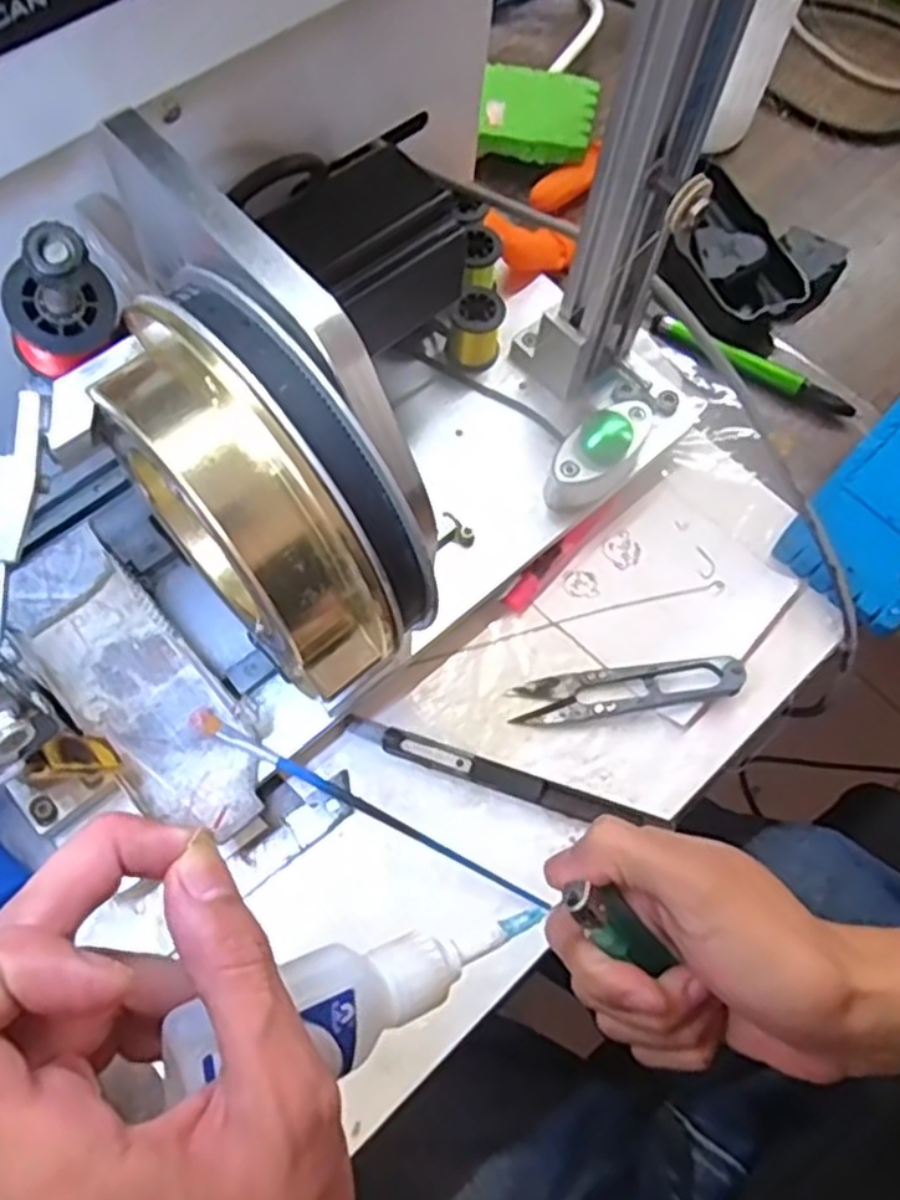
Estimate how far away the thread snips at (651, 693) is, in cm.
38.3
